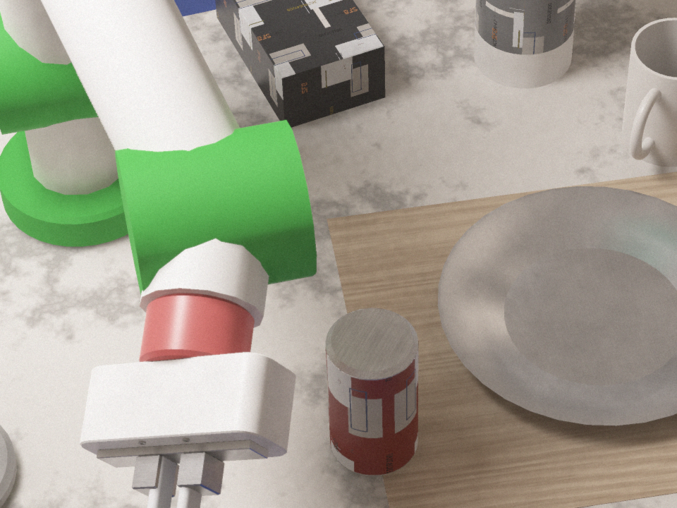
Query: Depth order question: does the can at 372,391 come after pixel 556,29 going away from the camera? True or false?
Result: false
Query: Depth order question: does pixel 255,336 come after pixel 233,403 going away from the camera? True or false?
Result: true
Query: What's the z-distance of the mug at 652,94 from the camera? (in m)
Result: 1.59 metres
Query: How far is pixel 504,15 from me, looking through this camera? (in m)
Result: 1.68 metres
Query: distance camera the plate at 570,304
(in m)
Result: 1.55 metres
Query: What's the camera depth reading for pixel 527,182? (in m)
Result: 1.65 metres
